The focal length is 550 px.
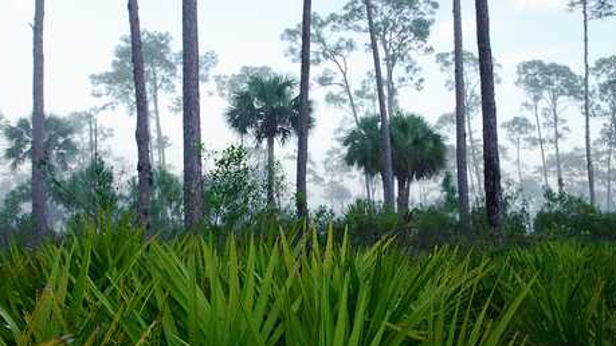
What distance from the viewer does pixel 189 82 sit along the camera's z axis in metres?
12.5

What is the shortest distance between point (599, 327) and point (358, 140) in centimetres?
2364

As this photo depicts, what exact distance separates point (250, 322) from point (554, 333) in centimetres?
199

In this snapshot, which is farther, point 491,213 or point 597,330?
point 491,213

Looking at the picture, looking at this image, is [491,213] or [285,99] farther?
[285,99]

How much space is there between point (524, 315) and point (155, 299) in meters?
1.93

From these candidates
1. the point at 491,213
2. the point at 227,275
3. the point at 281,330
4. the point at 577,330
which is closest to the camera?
the point at 281,330

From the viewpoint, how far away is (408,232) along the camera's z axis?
40.6 ft

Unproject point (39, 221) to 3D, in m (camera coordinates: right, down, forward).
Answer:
(-8.01, 1.45, 17.27)

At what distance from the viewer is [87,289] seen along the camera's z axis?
96.2 inches

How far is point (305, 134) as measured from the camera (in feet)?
59.7

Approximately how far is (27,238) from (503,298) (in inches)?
587

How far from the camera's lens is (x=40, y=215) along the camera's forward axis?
17605 mm

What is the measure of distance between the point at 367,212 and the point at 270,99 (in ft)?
38.2

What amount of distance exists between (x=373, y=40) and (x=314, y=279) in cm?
2549

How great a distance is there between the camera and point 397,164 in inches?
1010

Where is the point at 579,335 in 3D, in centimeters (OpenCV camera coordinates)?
(129, 78, 258)

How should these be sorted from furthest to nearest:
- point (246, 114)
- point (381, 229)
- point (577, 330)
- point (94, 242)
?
point (246, 114) → point (381, 229) → point (94, 242) → point (577, 330)

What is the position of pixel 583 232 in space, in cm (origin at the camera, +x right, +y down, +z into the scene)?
(720, 157, 1408)

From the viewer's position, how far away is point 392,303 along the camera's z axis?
1.93 m

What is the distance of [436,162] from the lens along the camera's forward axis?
24.9 m

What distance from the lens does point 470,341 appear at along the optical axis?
1418mm

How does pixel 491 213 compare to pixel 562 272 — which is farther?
pixel 491 213
